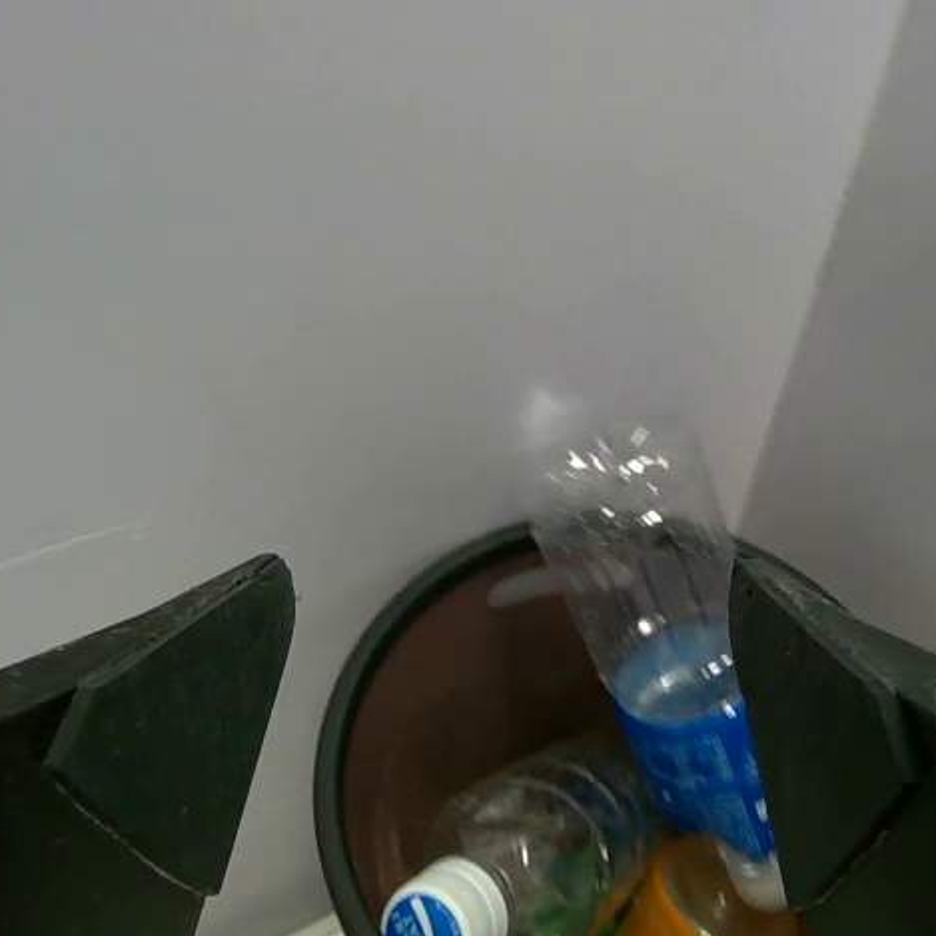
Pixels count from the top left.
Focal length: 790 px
- To move the blue-labelled bottle at (627, 519) farther from the frame's centre, would a right or left pan of the camera help? Return JSON.
- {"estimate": "left"}
- Is a small rightward camera yaw a good way to centre the blue-labelled bottle at (627, 519)? Return JSON.
- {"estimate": "yes"}
